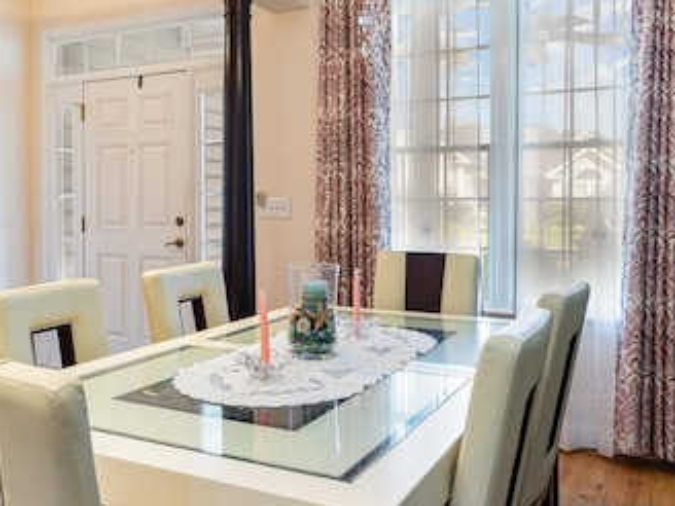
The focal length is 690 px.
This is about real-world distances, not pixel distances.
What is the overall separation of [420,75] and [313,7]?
802mm

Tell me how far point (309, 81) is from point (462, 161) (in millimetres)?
1009

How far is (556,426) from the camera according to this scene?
207cm

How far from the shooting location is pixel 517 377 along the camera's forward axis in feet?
4.06

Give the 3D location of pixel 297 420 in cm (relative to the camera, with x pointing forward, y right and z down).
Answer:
(137, -8, 33)

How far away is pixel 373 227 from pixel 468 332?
1371 millimetres

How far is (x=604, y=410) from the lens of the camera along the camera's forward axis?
3392 millimetres

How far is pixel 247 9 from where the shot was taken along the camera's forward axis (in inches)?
140

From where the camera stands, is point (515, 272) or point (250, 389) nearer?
point (250, 389)

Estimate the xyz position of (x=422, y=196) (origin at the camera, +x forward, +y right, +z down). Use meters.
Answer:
(3.70, 0.44, -0.30)

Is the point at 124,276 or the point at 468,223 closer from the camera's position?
the point at 468,223

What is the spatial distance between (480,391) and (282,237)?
295 cm

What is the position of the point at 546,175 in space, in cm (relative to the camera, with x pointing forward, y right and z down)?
(346, 99, -37)

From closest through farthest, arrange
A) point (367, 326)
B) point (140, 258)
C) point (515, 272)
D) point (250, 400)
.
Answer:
point (250, 400)
point (367, 326)
point (515, 272)
point (140, 258)

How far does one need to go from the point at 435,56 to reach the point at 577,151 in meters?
0.85

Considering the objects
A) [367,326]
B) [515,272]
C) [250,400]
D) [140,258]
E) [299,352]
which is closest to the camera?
[250,400]

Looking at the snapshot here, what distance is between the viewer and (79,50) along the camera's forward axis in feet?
15.8

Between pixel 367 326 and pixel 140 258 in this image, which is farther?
pixel 140 258

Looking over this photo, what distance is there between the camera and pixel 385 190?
3.72 metres

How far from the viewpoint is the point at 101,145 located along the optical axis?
4.73 meters

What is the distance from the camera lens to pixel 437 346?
214 centimetres

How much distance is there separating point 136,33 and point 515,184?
108 inches

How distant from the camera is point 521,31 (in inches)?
136
